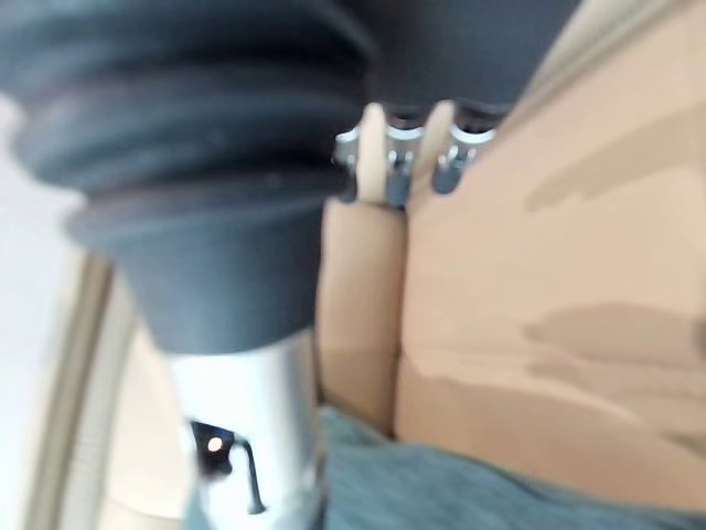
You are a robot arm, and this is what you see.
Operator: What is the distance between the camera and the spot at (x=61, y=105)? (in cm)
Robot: 4.6 centimeters
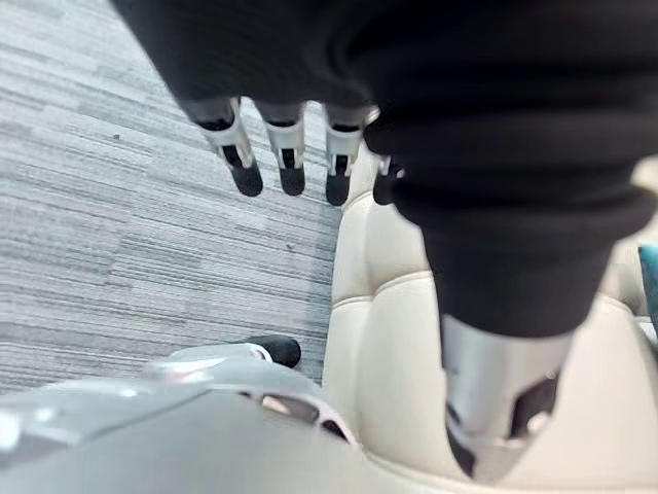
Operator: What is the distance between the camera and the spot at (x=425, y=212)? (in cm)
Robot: 6.5 centimeters
